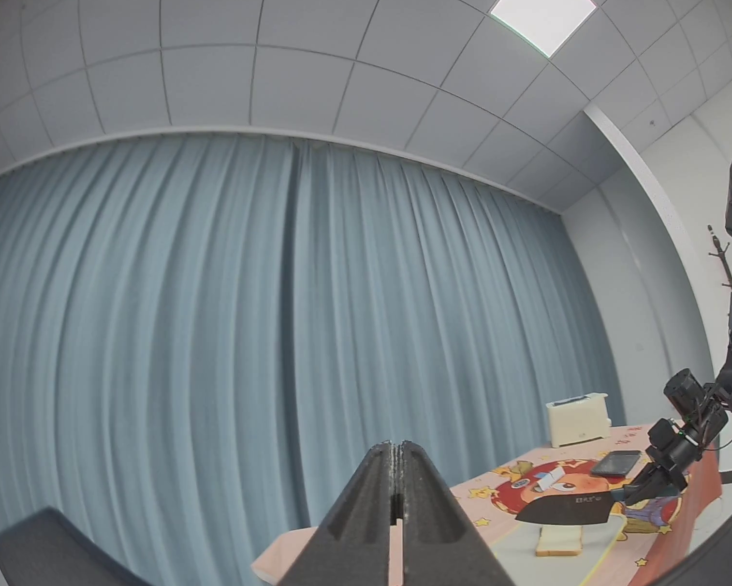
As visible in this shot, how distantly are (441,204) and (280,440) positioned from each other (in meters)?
1.877

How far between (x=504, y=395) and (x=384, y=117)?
208.9cm

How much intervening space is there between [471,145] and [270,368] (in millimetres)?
2230

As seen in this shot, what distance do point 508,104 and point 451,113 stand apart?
0.458 meters

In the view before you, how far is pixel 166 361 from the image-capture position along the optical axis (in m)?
0.927

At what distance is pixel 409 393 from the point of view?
1.203 meters

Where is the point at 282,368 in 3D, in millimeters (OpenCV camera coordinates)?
(-375, 331, 1070)

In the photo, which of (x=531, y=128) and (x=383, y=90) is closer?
(x=383, y=90)

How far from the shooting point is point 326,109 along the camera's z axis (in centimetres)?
156.4

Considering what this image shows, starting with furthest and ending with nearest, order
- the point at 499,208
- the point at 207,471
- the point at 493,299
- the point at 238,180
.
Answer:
the point at 499,208 → the point at 493,299 → the point at 238,180 → the point at 207,471

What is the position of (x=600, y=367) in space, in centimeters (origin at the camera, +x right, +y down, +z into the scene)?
(234.9, 69.8, 183.2)

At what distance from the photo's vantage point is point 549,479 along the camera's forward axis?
0.439m

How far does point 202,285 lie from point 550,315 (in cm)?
247.2

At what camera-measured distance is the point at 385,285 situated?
141.6cm

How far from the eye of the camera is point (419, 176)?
6.422 feet

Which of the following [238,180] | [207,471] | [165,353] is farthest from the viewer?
[238,180]

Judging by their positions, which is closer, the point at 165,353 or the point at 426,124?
the point at 165,353

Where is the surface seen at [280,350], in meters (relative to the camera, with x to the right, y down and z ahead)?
(-0.385, 0.250, 1.093)

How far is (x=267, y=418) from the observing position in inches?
36.93

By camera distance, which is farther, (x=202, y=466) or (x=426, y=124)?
(x=426, y=124)

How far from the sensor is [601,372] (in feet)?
5.933

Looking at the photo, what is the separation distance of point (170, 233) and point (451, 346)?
1.660m

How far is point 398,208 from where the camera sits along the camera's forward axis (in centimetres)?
170.9
